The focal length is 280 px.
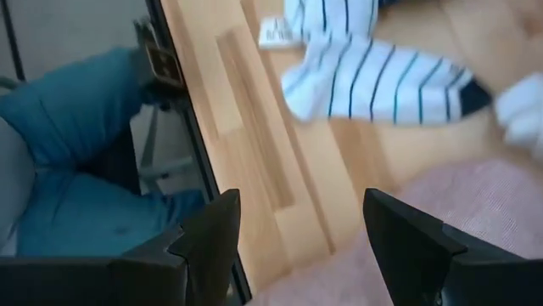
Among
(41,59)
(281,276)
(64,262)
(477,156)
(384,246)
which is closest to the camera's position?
(64,262)

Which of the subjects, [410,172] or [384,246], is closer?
[384,246]

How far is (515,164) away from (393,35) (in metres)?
0.153

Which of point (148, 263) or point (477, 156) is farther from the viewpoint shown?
point (477, 156)

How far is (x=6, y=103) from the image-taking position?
660 millimetres

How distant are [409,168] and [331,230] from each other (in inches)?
3.73

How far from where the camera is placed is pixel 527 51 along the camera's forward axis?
0.224 m

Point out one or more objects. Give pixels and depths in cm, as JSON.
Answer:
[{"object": "pink garment", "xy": [475, 222], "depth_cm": 23.2}]

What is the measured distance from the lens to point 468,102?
0.225 meters

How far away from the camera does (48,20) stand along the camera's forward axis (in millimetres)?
1737

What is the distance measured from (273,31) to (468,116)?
208mm

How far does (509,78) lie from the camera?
8.95 inches

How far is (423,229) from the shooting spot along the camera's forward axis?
0.070 m

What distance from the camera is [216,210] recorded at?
8.4cm

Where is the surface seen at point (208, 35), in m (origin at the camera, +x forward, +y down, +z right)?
(0.331, -0.144, -0.080)

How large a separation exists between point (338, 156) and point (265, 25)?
0.543 ft

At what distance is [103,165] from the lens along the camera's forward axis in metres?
0.793

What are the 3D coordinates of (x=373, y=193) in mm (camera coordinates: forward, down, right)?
(99, 14, 36)
